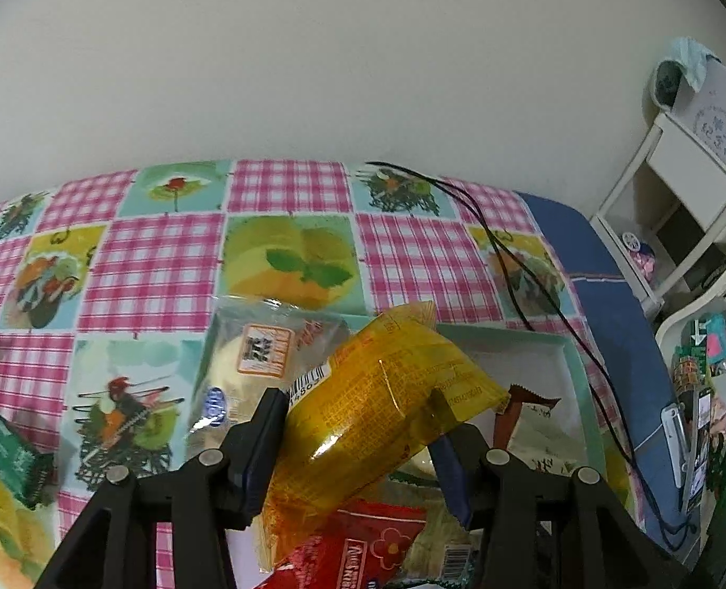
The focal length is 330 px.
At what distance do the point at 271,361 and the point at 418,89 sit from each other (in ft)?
1.092

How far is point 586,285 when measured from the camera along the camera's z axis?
350 millimetres

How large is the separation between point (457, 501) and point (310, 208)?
0.925 ft

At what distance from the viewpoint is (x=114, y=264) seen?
0.727ft

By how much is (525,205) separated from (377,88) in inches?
10.09

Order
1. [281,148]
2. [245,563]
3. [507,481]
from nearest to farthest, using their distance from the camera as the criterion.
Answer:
[507,481] → [245,563] → [281,148]

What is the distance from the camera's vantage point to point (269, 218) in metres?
0.284

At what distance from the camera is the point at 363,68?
28.6 centimetres

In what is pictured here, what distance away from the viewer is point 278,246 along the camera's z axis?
26.7 cm

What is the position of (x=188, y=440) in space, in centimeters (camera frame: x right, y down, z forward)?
(-9.3, 7.8, 14.2)

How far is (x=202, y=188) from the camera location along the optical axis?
11.47 inches

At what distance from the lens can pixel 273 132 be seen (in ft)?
1.058

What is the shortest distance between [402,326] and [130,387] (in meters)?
0.194

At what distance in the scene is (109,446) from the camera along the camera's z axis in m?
0.148

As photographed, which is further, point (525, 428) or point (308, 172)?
point (308, 172)

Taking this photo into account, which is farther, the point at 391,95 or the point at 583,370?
the point at 391,95

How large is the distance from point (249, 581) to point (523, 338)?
26.4 cm

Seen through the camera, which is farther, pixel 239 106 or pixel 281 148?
pixel 281 148

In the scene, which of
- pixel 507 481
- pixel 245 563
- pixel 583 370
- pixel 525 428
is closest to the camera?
pixel 507 481

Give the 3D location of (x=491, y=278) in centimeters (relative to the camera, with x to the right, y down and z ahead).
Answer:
(12.7, -1.7, 30.1)

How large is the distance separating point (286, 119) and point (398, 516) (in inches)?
14.44

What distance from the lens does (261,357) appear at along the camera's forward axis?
15.2 cm

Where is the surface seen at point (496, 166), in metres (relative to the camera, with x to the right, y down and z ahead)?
(0.190, -0.184, 0.410)
